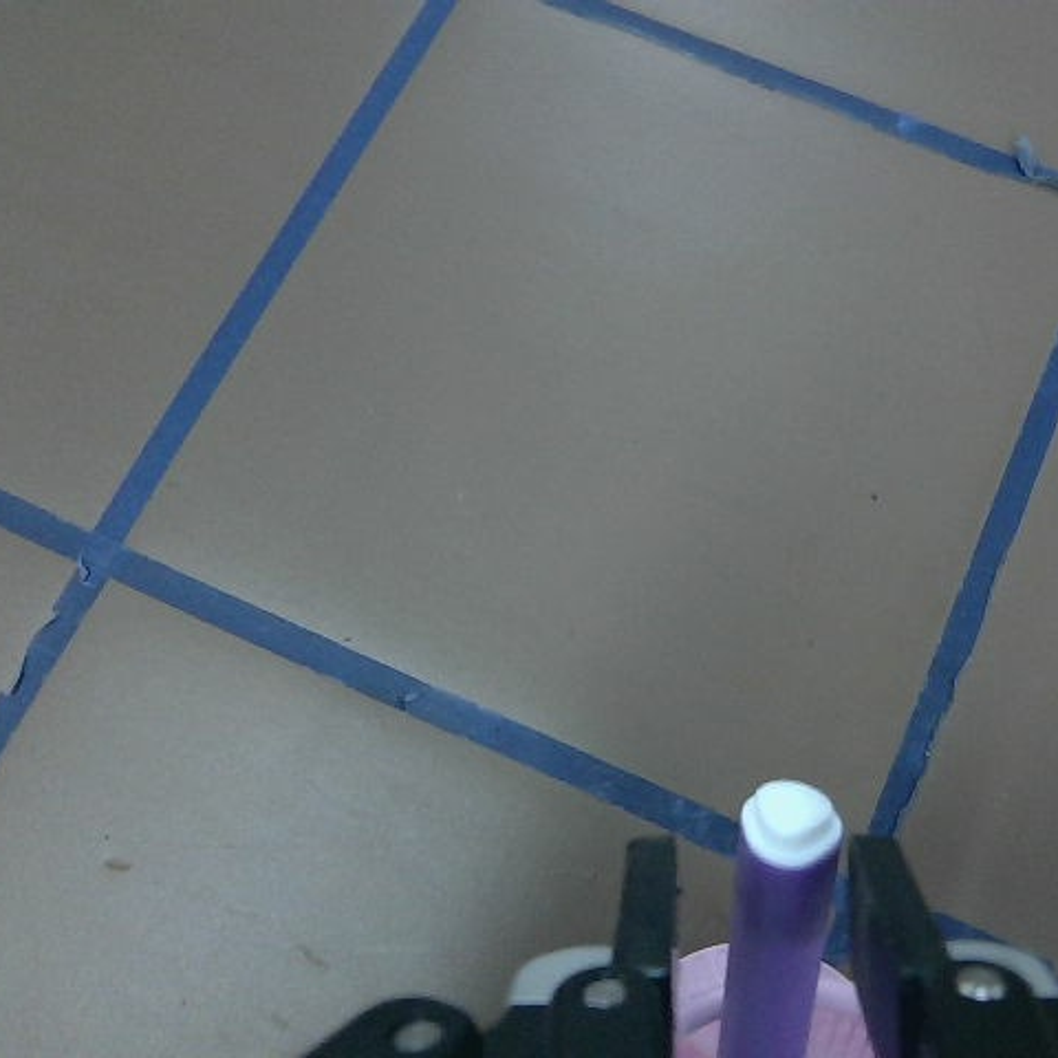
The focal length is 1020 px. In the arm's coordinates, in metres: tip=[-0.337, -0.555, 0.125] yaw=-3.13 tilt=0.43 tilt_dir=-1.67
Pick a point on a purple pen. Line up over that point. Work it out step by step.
Purple pen: pixel (792, 827)
Where the gripper would land: (761, 899)
Gap right in the picture ≈ 0.003 m
Gap up in the picture ≈ 0.010 m
Picture right, in the arm's axes = (cos(yaw), sin(yaw)) = (cos(-3.13), sin(-3.13)) = (-1.000, -0.012)
Picture up, in the arm's axes = (-sin(yaw), cos(yaw)) = (0.012, -1.000)
Move = gap right × picture right + gap up × picture up = 0.003 × (-1.000, -0.012) + 0.010 × (0.012, -1.000) = (-0.003, -0.010) m
Goal = tip + move = (-0.337, -0.555) + (-0.003, -0.010) = (-0.340, -0.565) m
Distance to move = √((-0.003)² + (-0.010)²) = 0.010 m
Lined up to begin with (within 0.02 m)? 0.010 < 0.02, so yes
